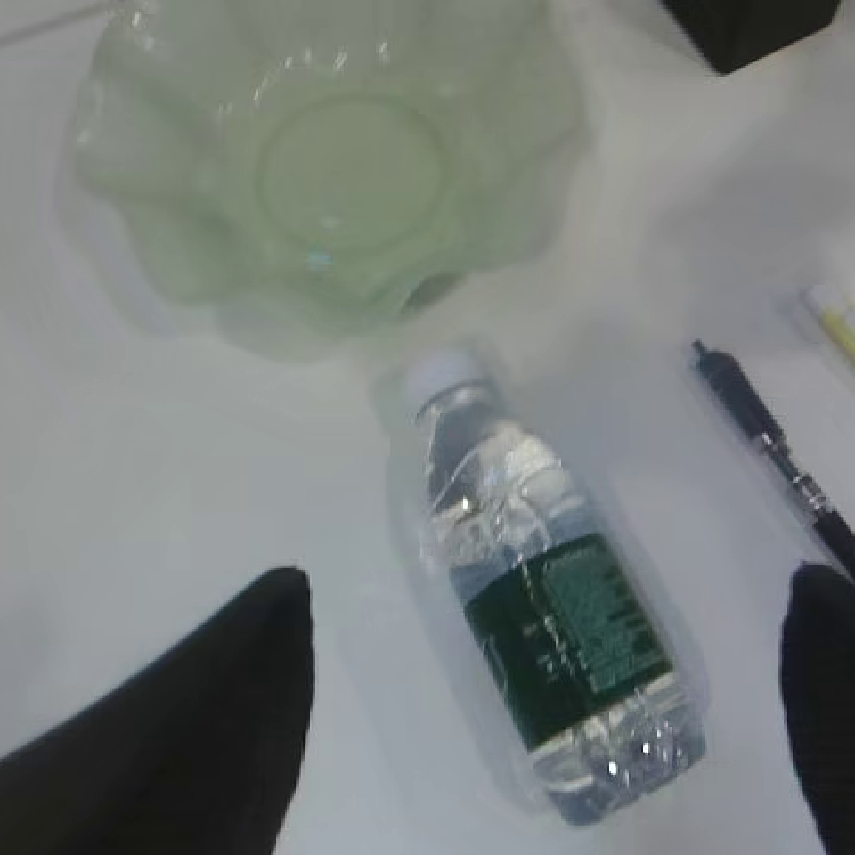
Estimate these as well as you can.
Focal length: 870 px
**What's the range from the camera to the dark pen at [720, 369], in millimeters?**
386 mm

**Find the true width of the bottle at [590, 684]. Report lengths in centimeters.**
5.8 cm

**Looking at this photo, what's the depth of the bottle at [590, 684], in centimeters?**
28.8 cm

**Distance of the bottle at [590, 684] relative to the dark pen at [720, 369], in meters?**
0.158 m

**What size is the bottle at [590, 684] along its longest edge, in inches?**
6.9 in

